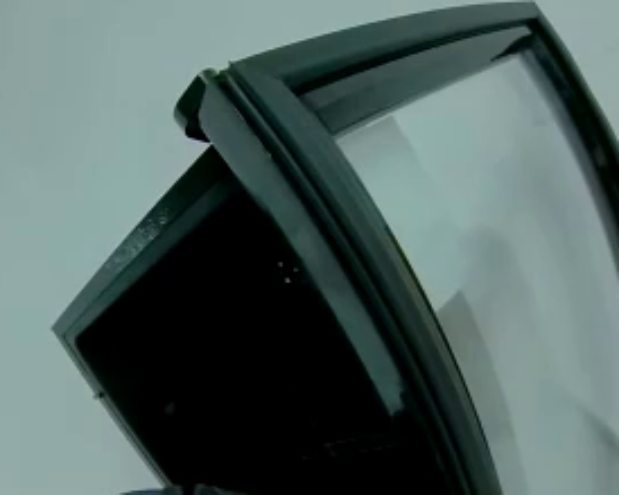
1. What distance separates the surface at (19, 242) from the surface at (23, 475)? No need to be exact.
71 cm.
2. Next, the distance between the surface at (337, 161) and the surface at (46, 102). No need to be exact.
92 cm.
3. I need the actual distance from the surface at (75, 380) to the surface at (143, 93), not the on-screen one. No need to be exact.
80 cm.
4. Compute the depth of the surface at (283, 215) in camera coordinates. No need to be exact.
15 cm.
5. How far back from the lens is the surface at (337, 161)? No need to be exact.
14 cm.
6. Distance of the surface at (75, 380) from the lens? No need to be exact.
77 cm.
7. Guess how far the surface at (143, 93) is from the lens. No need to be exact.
62 cm.
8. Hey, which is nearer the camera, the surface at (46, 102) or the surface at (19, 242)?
The surface at (46, 102).
